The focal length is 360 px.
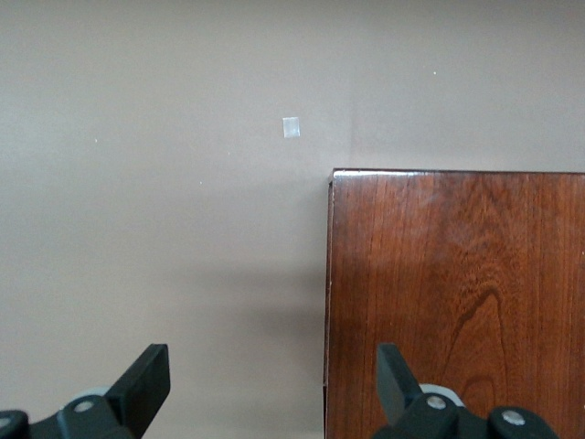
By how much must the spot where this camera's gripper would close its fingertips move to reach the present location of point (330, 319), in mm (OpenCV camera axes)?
(45, 33, 188)

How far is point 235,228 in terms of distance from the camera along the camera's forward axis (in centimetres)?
56.1

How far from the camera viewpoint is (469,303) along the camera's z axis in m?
0.345

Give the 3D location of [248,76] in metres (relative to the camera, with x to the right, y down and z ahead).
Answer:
(-0.072, -0.225, 0.540)

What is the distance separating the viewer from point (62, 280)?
585 millimetres

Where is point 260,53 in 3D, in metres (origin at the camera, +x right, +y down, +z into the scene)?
(-0.052, -0.259, 0.537)

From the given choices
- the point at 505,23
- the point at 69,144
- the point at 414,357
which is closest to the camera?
the point at 414,357

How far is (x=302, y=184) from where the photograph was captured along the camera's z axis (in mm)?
550

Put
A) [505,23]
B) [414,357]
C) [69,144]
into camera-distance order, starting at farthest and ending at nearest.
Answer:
1. [69,144]
2. [505,23]
3. [414,357]

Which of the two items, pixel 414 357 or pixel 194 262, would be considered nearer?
pixel 414 357

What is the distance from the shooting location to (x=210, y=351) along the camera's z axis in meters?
0.580

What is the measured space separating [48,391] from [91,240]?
275mm

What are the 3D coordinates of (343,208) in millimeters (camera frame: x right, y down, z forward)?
(46, -14, 343)

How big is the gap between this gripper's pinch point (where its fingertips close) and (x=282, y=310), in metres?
0.411

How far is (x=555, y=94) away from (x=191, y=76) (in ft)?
1.795

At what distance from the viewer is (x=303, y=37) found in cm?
53.2

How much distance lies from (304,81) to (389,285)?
34.4 centimetres

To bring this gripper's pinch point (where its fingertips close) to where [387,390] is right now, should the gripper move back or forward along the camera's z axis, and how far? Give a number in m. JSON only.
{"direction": "back", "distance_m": 0.030}

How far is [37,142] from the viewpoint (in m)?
0.568

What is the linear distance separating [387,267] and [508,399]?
18.2 centimetres

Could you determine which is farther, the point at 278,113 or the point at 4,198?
the point at 4,198

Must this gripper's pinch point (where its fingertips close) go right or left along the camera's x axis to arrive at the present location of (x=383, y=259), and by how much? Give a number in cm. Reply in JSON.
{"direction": "right", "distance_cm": 9.6}

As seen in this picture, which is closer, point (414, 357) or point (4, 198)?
point (414, 357)

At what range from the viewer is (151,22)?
1.777ft

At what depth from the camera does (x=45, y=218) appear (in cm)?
57.8

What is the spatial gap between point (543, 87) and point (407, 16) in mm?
228

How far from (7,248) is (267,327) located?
453mm
